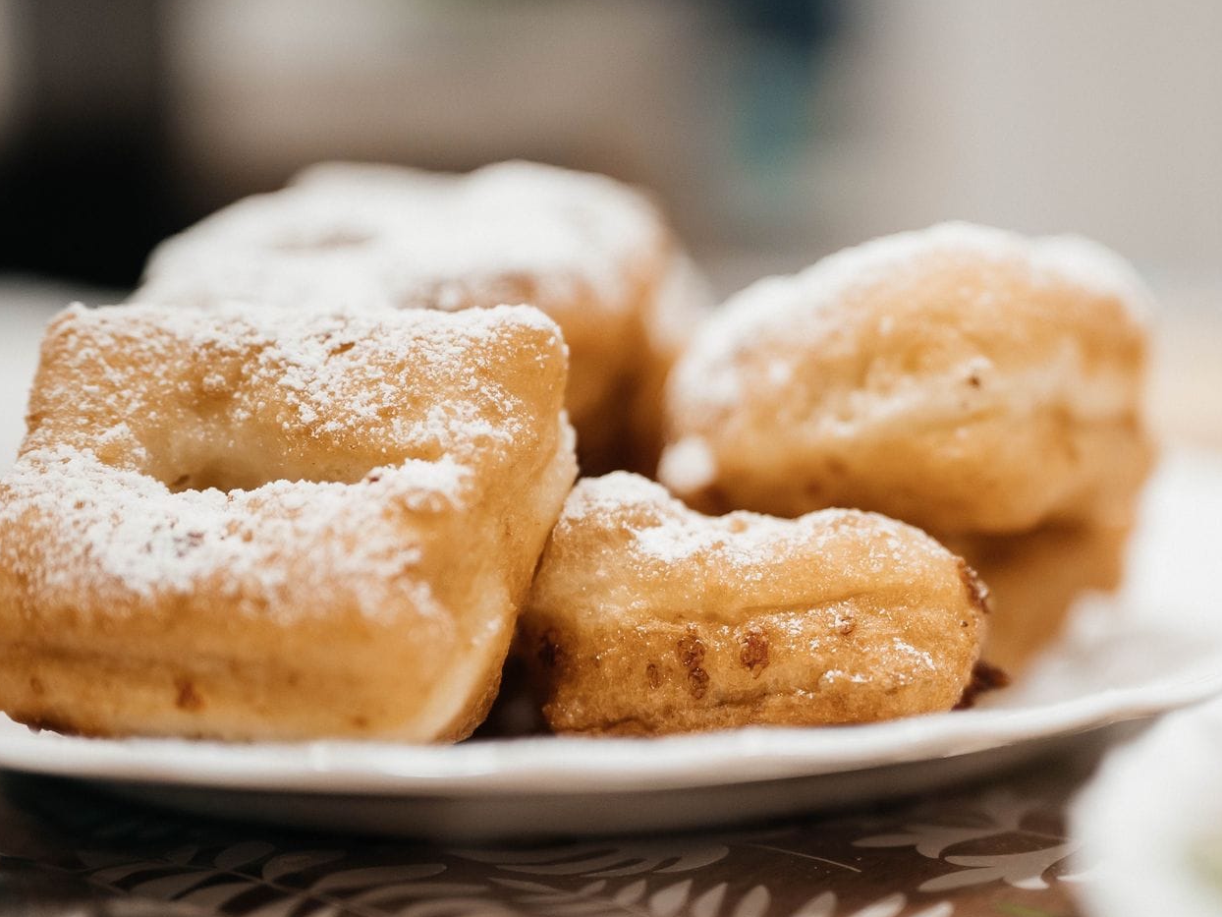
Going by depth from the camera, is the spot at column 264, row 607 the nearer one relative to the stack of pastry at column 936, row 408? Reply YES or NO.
YES

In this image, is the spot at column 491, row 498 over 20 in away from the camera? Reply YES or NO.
NO

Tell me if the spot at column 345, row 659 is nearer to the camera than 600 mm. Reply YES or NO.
YES

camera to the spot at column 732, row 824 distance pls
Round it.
26 cm or so.

